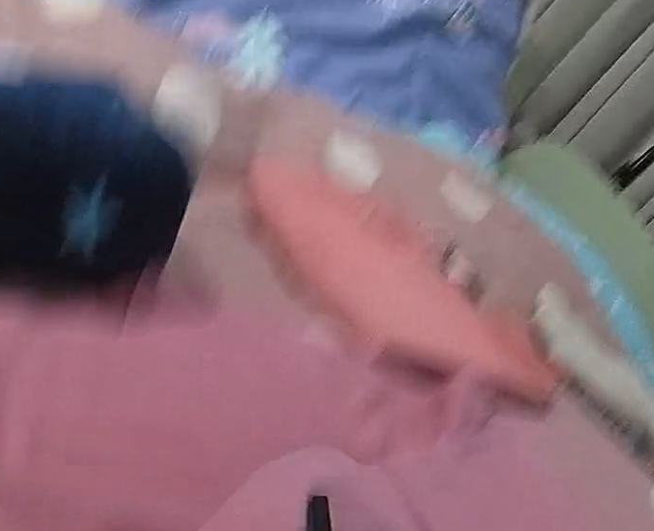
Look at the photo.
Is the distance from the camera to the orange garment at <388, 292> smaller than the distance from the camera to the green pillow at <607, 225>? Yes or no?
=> yes
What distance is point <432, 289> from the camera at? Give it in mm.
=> 460 mm
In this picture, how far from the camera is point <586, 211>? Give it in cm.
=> 109.6 cm
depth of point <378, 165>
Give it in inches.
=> 25.7 in
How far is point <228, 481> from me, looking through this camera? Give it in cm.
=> 21.4 cm
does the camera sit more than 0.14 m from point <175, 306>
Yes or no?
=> yes
